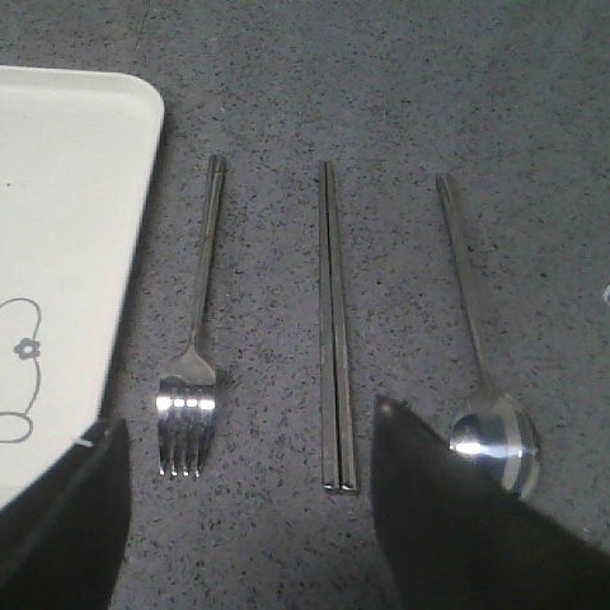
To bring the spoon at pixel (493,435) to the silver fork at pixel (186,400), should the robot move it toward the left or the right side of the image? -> Left.
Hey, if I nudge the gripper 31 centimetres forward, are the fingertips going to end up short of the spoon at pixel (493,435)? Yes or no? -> No.
